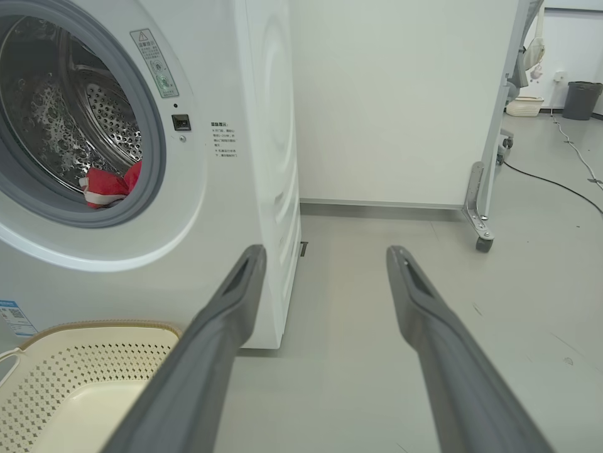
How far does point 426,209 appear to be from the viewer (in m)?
1.117

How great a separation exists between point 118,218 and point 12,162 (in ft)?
0.667

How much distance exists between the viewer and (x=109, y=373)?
1.830 ft

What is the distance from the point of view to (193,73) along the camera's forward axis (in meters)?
0.351

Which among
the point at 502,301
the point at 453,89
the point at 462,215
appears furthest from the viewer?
the point at 462,215

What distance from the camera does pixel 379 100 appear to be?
855 mm

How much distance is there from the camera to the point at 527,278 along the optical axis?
30.52 inches

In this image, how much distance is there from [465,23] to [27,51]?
0.950m

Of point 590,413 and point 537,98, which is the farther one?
point 537,98

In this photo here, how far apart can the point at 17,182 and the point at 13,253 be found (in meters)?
0.126

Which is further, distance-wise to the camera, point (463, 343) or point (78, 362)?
point (78, 362)

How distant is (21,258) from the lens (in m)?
0.518

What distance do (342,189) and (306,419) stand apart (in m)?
0.685

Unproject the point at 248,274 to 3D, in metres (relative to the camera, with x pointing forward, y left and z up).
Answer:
(0.088, 0.015, -0.013)

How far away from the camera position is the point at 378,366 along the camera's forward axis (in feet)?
1.899

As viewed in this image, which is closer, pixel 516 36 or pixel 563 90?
pixel 516 36

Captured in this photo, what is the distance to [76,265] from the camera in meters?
0.523

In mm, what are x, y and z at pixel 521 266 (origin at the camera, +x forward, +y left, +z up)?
(818, -609, -111)

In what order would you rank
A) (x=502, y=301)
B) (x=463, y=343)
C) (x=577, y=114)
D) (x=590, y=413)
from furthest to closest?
1. (x=577, y=114)
2. (x=502, y=301)
3. (x=590, y=413)
4. (x=463, y=343)

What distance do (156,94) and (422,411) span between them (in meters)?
0.616

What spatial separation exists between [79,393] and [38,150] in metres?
0.442

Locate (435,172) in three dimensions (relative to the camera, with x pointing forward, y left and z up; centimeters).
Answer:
(95.0, -42.4, 16.9)

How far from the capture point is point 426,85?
823mm
